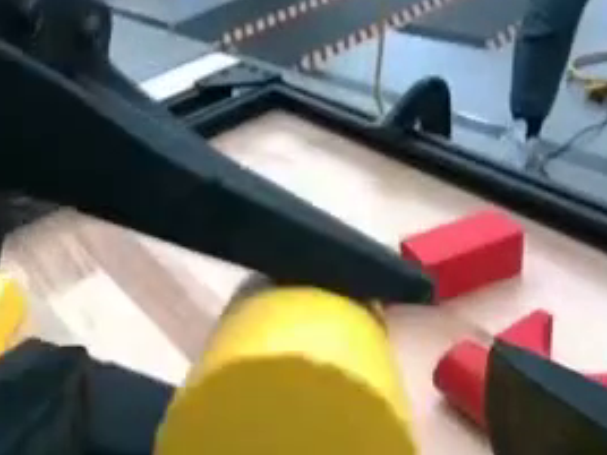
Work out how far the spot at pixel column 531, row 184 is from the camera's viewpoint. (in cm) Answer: 48.5
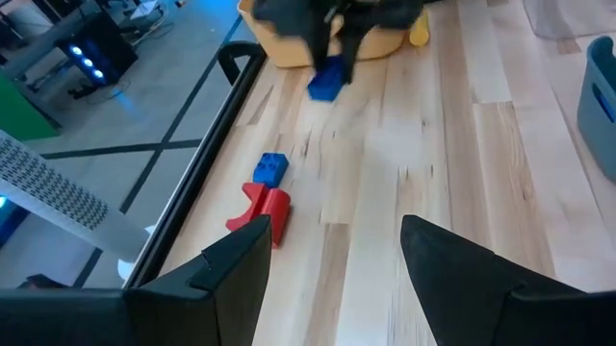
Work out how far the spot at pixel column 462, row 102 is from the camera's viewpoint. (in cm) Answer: 39.9
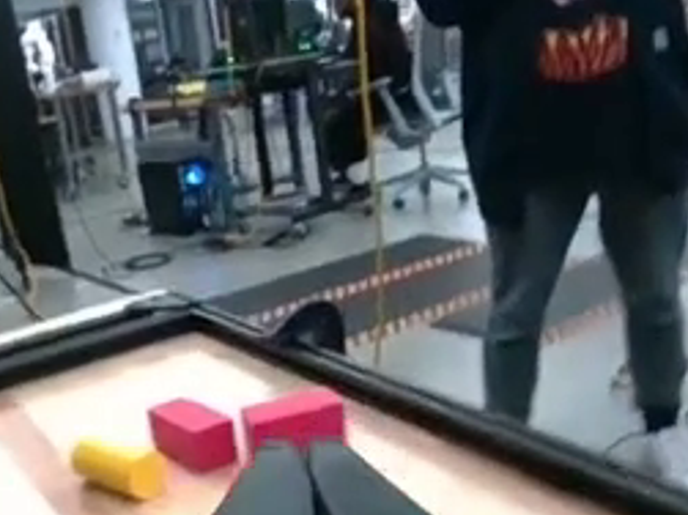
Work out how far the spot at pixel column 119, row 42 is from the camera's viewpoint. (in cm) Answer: 551.2
